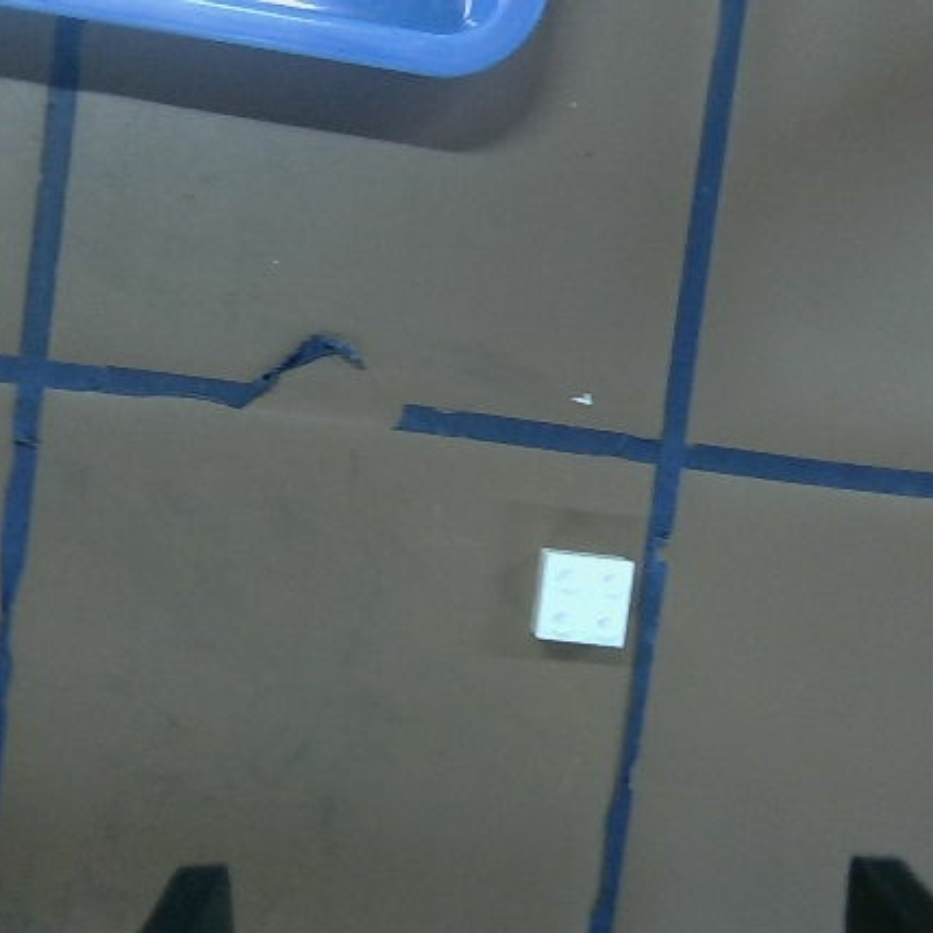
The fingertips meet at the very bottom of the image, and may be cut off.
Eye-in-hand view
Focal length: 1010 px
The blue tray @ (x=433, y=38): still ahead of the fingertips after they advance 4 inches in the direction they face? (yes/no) Yes.
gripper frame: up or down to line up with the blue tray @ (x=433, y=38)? Up.
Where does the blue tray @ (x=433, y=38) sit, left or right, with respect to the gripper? left
